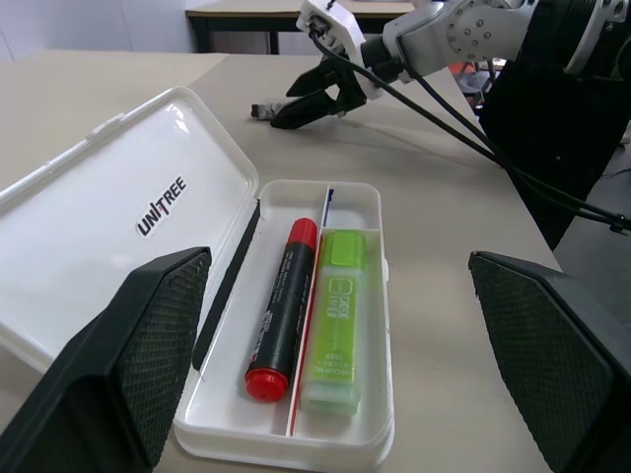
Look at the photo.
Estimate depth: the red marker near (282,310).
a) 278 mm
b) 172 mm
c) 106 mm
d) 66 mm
b) 172 mm

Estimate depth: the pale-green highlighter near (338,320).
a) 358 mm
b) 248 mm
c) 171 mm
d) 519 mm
c) 171 mm

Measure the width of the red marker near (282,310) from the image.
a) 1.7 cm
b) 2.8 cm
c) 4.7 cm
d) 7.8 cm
a) 1.7 cm

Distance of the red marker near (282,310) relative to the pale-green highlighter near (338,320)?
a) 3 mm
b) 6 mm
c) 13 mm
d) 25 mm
d) 25 mm

